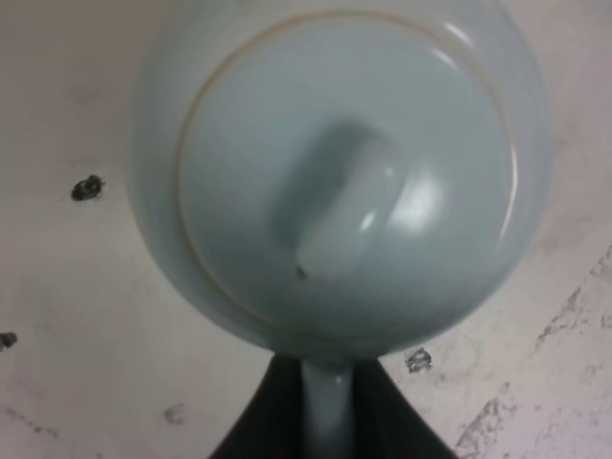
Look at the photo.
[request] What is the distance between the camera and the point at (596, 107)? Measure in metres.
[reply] around 0.228 m
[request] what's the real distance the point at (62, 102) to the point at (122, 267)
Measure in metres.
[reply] around 0.064 m
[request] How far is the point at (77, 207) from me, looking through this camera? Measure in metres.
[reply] around 0.220 m
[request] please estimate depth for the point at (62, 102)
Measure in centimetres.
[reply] around 21.3 cm
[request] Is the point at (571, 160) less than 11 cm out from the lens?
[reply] no
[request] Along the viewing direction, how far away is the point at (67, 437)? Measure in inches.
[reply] around 9.2 in
